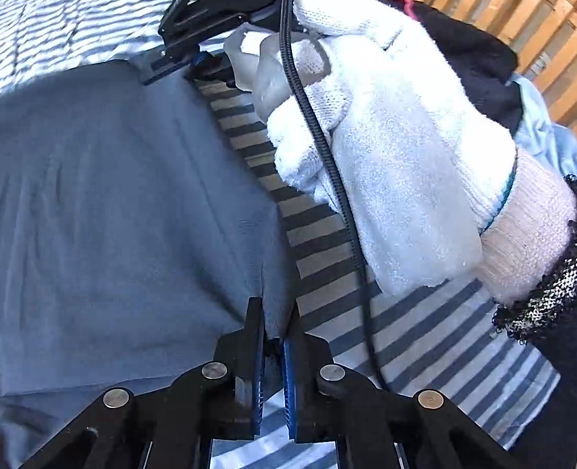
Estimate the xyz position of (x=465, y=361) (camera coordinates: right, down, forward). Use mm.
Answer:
(125, 90, 188)

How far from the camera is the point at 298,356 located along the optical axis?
90 mm

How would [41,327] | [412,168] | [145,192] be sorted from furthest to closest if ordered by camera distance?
[145,192] → [41,327] → [412,168]

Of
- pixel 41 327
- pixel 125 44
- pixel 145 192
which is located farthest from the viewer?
pixel 125 44

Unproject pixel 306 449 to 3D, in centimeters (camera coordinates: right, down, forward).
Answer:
(1.1, 11.3, 14.1)

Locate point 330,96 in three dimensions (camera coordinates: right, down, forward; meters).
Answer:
(0.016, -0.051, 0.110)

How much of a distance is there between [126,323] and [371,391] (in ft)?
0.392

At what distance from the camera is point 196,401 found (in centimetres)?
6.8

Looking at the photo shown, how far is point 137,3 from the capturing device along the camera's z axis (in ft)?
0.869

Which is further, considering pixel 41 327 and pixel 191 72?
pixel 191 72

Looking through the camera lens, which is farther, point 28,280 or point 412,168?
point 28,280

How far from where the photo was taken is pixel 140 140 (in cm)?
17.8

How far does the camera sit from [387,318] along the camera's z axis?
18.6 cm

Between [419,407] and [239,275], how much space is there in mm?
108

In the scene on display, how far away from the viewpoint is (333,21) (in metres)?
0.098

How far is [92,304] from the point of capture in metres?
0.137

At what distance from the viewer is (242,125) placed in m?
0.218

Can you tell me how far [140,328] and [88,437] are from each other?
0.090 m

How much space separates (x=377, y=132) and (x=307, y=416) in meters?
0.089

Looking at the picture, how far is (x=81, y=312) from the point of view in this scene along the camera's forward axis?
0.438 ft

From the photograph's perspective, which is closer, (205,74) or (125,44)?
(205,74)

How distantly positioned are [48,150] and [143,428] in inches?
7.37

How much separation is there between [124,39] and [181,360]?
285mm
